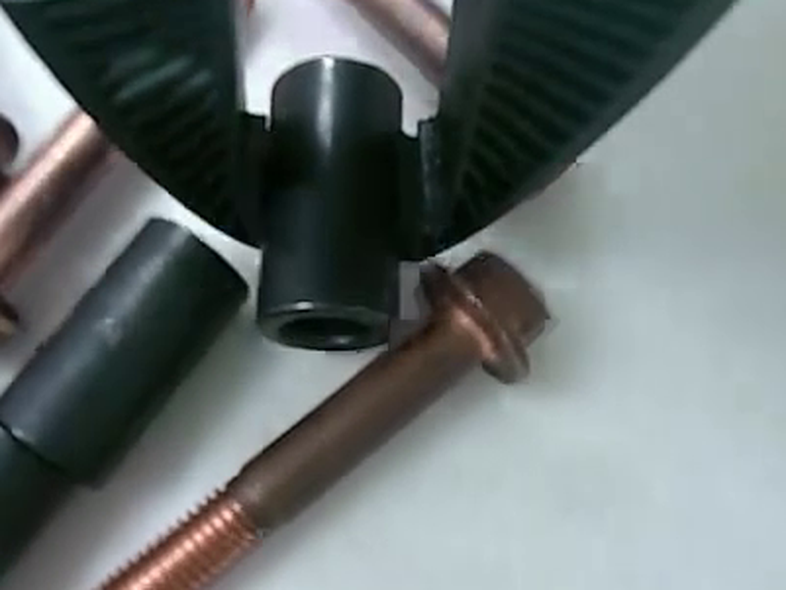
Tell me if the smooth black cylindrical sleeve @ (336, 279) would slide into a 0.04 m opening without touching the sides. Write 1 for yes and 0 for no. 1
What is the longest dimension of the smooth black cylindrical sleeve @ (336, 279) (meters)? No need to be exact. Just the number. 0.04
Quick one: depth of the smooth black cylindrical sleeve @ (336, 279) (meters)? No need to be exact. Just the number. 0.11
